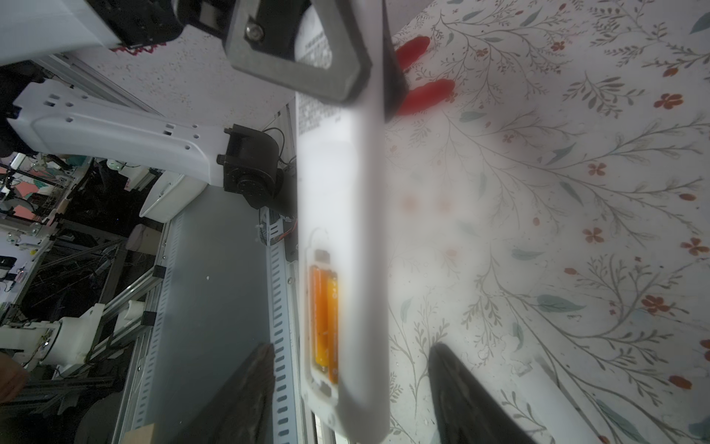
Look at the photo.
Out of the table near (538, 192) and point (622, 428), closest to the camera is point (622, 428).
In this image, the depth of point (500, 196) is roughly twenty-seven centimetres.
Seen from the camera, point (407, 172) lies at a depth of thirty-five centimetres.
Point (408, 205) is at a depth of thirty-three centimetres.
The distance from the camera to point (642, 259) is twenty centimetres.
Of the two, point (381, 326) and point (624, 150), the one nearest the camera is point (381, 326).
